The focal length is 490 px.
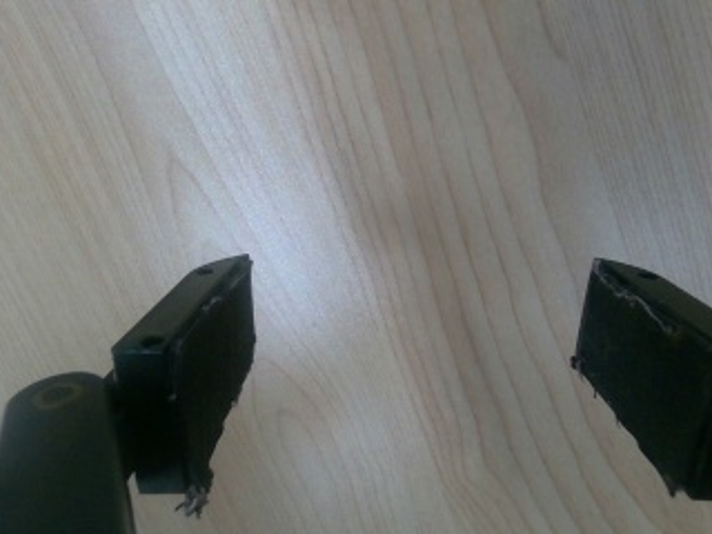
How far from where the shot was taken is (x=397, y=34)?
0.151 m

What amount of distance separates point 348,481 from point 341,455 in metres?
0.012

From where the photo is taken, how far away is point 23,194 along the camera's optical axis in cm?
17.5

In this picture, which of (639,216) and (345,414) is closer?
(639,216)

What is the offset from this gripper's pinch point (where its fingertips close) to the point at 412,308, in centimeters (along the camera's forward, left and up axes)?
(5.7, -0.8, -0.8)

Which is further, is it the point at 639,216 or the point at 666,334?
the point at 639,216

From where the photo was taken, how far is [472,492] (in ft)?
0.594

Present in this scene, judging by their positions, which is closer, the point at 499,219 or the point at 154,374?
the point at 154,374

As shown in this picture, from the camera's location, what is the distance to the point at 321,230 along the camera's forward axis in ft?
0.547

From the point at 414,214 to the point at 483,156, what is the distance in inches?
1.14

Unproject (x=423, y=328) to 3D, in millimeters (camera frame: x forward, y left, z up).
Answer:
(170, -24, -22)

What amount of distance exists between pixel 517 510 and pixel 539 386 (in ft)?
0.168

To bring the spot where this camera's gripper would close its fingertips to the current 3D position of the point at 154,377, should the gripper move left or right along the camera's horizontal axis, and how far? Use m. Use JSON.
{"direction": "left", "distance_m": 0.040}

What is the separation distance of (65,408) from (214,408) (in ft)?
0.077

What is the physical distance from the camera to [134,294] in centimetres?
17.8

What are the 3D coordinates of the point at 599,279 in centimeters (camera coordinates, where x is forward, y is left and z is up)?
(9.2, -4.7, -0.2)

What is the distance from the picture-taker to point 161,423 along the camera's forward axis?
6.9cm

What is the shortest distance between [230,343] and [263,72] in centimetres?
10.4

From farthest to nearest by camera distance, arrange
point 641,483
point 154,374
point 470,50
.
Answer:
point 641,483, point 470,50, point 154,374

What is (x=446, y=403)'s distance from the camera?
175 mm

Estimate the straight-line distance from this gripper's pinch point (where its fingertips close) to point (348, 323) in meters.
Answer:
0.063

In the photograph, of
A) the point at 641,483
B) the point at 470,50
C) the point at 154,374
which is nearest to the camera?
the point at 154,374

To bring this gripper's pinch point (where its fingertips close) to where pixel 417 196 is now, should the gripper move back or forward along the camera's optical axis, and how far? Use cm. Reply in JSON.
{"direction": "forward", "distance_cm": 4.9}

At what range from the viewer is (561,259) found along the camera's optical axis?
16.0cm

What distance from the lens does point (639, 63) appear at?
145 mm

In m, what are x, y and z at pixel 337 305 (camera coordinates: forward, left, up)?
(0.172, 0.006, -0.014)

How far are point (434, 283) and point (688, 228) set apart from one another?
0.275ft
